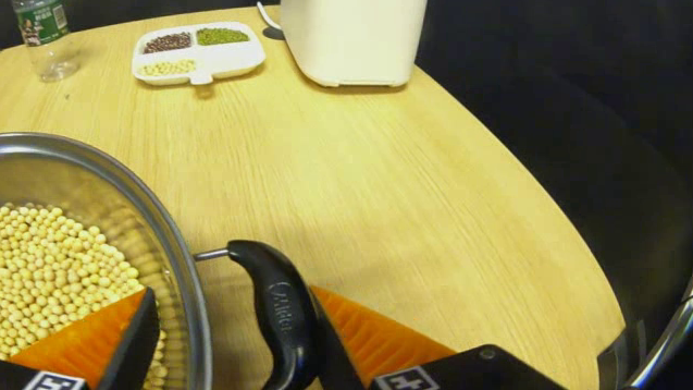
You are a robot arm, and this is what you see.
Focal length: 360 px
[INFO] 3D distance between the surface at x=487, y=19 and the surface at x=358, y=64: 0.44 m
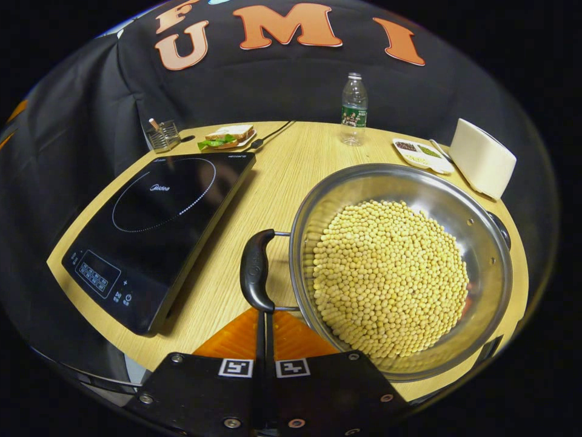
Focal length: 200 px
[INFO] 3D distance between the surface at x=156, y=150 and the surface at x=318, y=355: 0.62 m
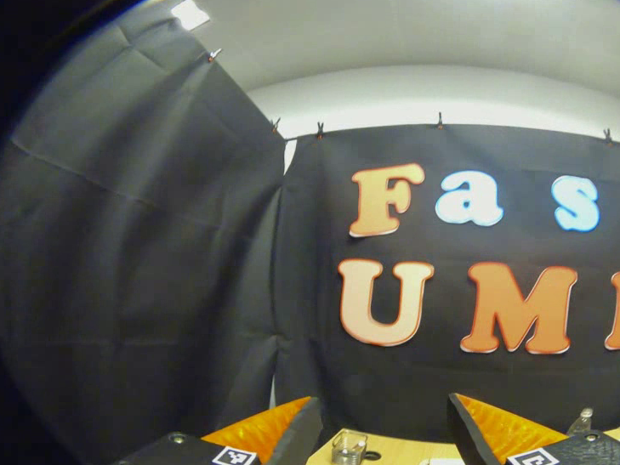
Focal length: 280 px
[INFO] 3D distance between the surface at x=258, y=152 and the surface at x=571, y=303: 1.06 m
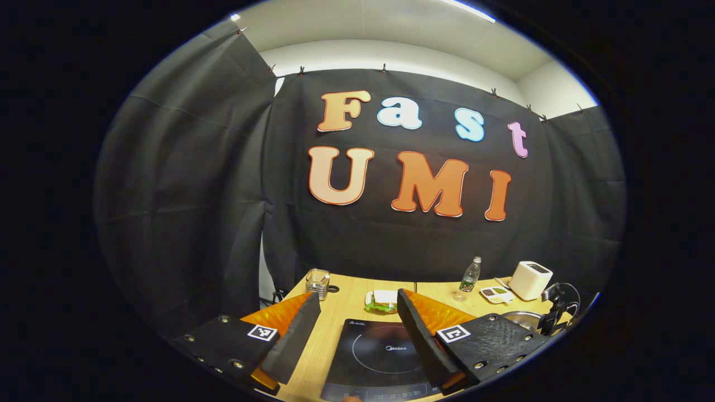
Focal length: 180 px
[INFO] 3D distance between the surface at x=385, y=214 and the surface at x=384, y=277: 0.34 m
